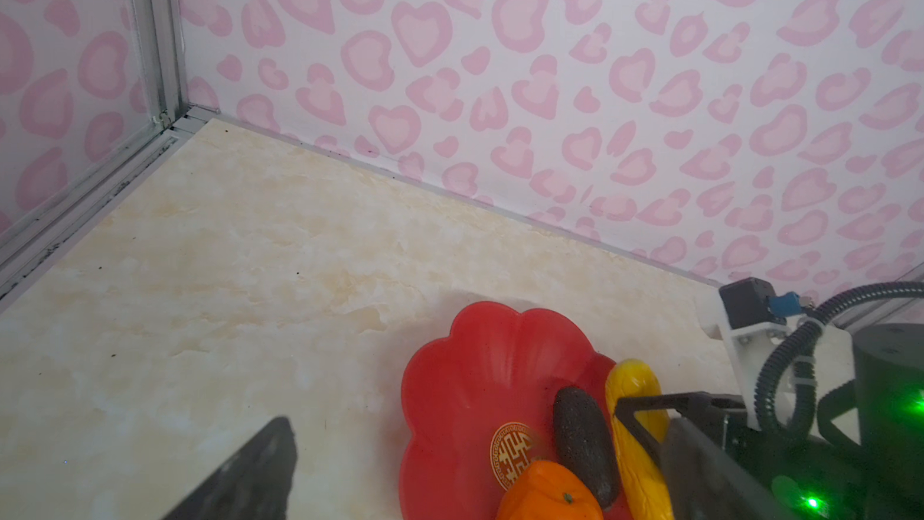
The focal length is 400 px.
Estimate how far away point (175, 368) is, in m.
0.316
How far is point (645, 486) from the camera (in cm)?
31.8
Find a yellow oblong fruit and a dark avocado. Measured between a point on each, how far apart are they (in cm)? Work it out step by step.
Yellow oblong fruit: at (634, 379), depth ≈ 36.5 cm
Dark avocado: at (585, 443), depth ≈ 34.5 cm
Gap across the image ≈ 6.7 cm
Depth gap = 36.5 − 34.5 = 2.0 cm
Straight-line distance = √(gap across the image² + depth gap²) = √(6.7² + 2.0²) = 7.0 cm
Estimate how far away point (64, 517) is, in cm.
24.3
